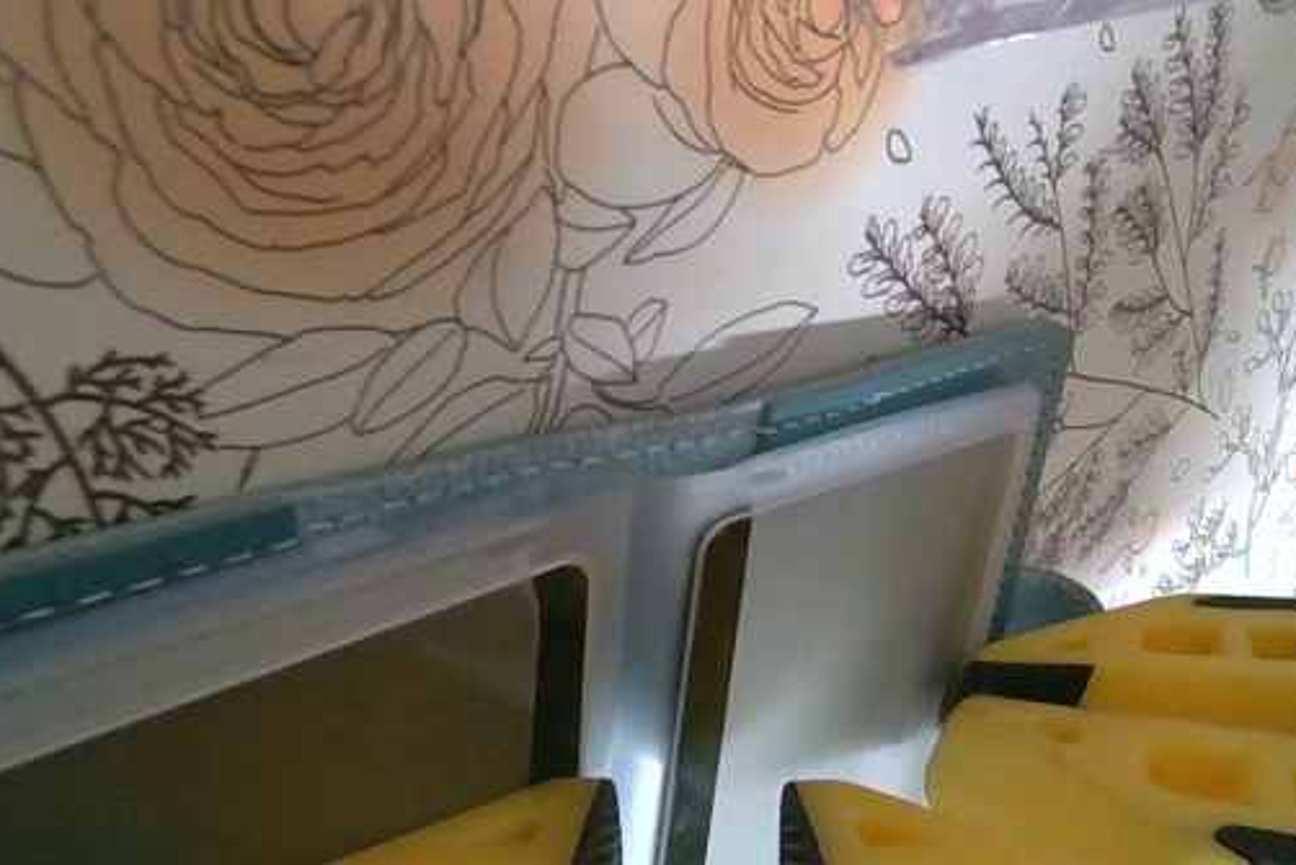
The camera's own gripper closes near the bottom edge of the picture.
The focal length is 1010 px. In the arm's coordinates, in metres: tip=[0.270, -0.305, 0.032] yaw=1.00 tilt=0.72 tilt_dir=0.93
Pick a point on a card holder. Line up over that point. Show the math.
Card holder: at (114, 732)
Where the gripper would land: (631, 762)
Offset right in the picture ≈ -0.041 m
Offset up in the picture ≈ 0.030 m
Picture right, in the arm's axes = (cos(yaw), sin(yaw)) = (cos(1.00), sin(1.00)) = (0.540, 0.841)
Picture up, in the arm's axes = (-sin(yaw), cos(yaw)) = (-0.841, 0.540)
Move = offset right × picture right + offset up × picture up = -0.041 × (0.540, 0.841) + 0.030 × (-0.841, 0.540) = (-0.047, -0.018) m
Target = tip + move = (0.270, -0.305) + (-0.047, -0.018) = (0.223, -0.323) m
Length of the move = √((-0.047)² + (-0.018)²) = 0.050 m
Lined up already (within 0.02 m)? 0.050 ≥ 0.02, so no
